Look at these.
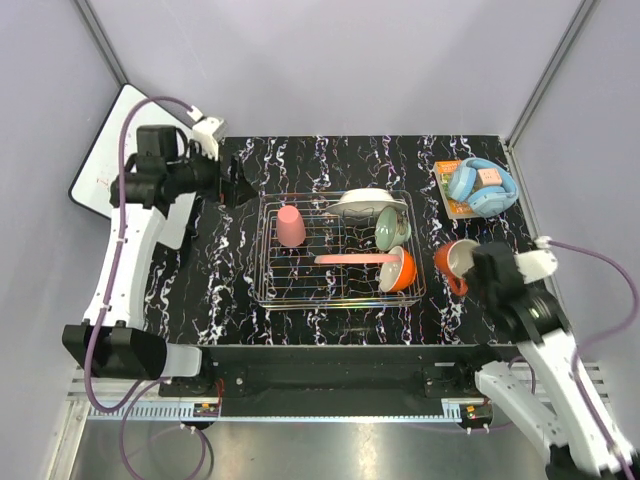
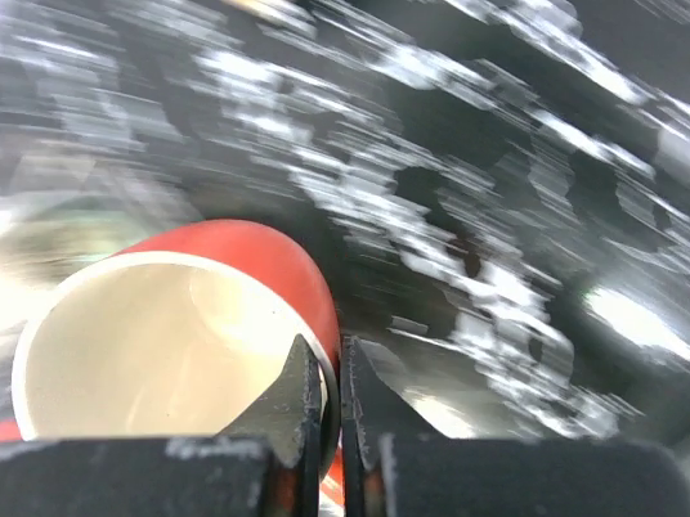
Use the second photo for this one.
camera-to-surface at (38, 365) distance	135 mm
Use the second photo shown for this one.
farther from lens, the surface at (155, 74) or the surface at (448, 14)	The surface at (155, 74)
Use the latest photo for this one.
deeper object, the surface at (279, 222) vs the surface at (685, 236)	The surface at (279, 222)
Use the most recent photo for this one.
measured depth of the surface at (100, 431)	152 mm
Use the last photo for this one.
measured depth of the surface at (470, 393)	317 mm
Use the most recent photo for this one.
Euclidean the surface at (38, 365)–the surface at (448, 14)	299 mm
